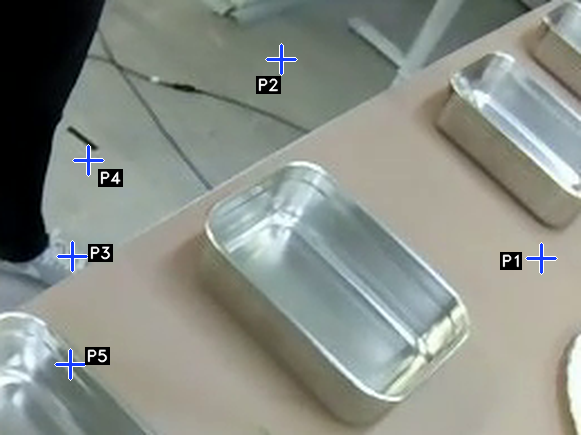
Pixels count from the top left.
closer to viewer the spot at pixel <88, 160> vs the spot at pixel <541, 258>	the spot at pixel <541, 258>
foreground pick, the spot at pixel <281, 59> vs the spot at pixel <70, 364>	the spot at pixel <70, 364>
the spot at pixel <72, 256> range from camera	1.6 m
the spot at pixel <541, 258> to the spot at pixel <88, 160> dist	1.3 m
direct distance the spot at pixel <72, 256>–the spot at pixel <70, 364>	1.2 m
